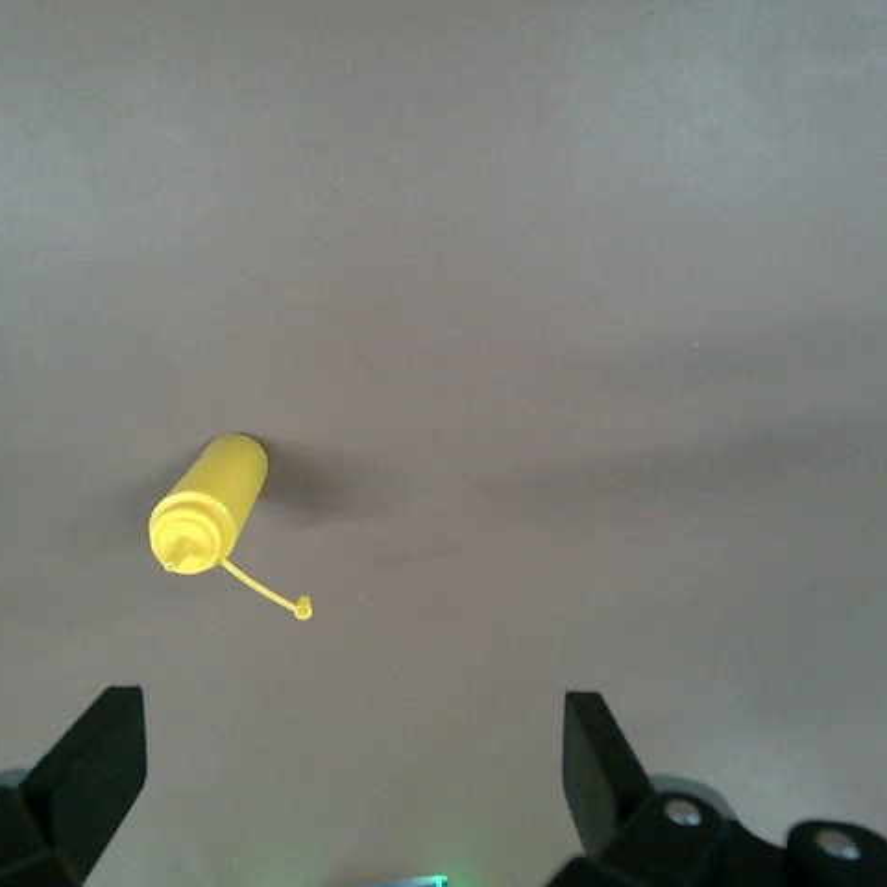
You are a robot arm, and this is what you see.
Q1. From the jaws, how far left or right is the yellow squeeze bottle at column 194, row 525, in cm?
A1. left 10.2 cm

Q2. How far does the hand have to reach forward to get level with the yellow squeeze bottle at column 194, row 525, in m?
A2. 0.225 m

